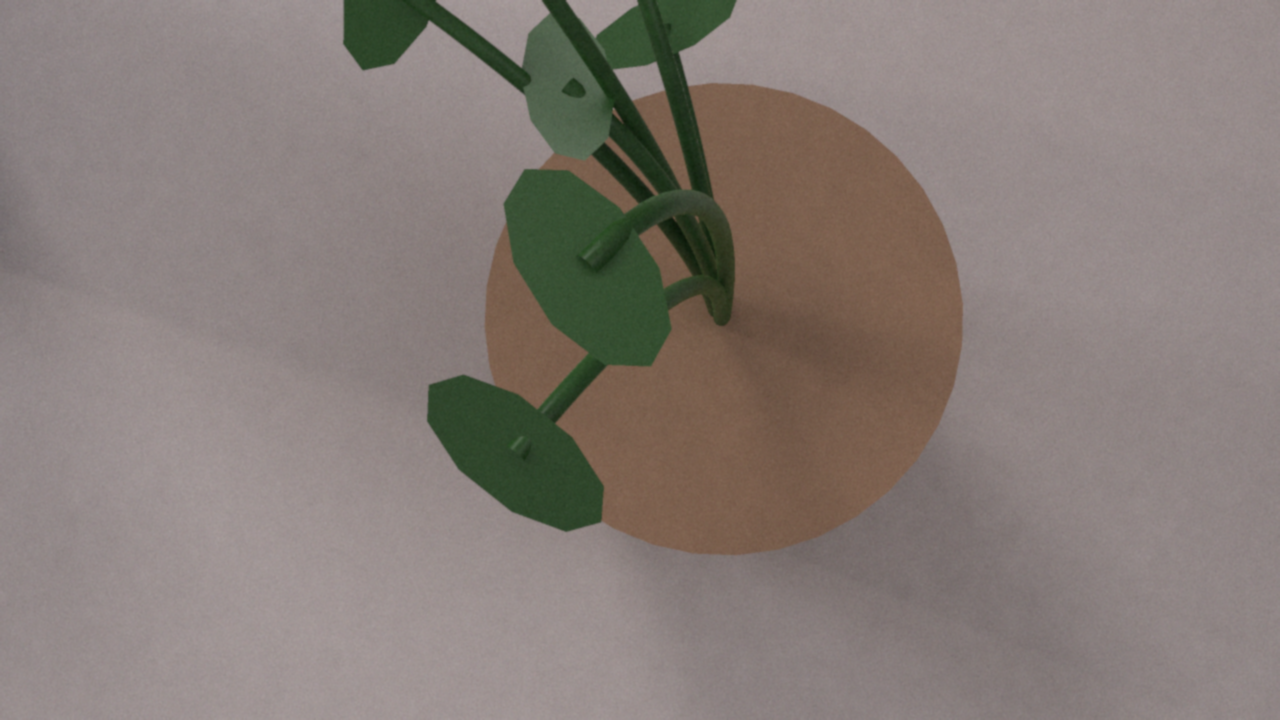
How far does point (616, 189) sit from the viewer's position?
0.538 meters

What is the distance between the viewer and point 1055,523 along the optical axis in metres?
0.632

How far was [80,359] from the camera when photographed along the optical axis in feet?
2.105

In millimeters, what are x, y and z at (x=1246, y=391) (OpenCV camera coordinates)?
(181, 9, 638)

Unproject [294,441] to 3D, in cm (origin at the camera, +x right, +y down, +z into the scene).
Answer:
(-10.3, 2.4, 63.8)

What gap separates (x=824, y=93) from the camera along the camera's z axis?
65.1 centimetres

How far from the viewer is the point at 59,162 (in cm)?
65.0

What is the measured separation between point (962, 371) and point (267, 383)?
0.208m

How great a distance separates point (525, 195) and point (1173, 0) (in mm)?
394

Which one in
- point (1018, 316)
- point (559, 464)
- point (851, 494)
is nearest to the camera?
point (559, 464)

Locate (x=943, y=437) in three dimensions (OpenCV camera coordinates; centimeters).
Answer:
(9.0, 2.3, 63.6)

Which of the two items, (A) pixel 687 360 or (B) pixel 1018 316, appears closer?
(A) pixel 687 360

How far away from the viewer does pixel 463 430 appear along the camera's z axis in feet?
1.191

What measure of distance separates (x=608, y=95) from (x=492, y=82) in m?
0.229

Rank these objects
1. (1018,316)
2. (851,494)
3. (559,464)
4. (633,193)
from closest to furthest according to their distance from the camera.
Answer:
(559,464) < (633,193) < (851,494) < (1018,316)

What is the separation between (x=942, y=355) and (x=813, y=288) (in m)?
0.036

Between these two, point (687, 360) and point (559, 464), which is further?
point (687, 360)

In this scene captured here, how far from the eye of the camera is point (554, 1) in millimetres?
412

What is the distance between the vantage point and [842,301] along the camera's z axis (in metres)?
0.533

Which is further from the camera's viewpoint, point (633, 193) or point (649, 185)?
point (649, 185)

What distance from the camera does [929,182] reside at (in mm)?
647

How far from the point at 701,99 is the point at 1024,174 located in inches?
5.79

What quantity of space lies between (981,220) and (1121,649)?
134mm
